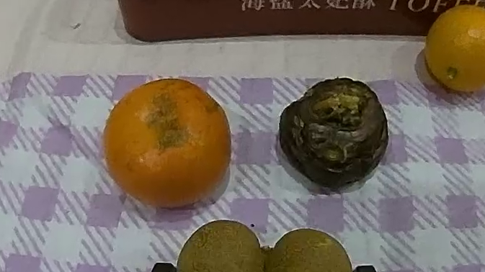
The breadth of the dark wrinkled fruit at (334, 132) is about 3.6cm.
